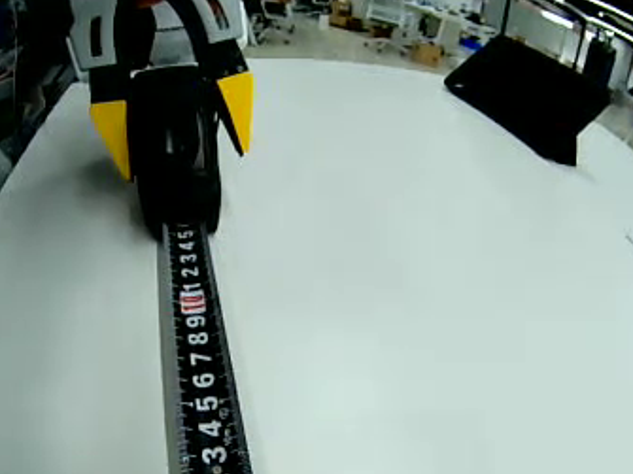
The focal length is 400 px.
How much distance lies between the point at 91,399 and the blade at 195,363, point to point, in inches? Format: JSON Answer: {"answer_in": 1.9}
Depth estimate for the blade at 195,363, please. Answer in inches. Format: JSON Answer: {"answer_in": 5.7}
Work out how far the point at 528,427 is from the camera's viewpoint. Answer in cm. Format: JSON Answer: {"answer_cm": 15.6}
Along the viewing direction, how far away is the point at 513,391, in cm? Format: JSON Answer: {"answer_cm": 17.0}
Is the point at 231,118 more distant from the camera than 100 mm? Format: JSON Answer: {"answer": true}
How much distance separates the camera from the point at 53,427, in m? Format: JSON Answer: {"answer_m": 0.121}
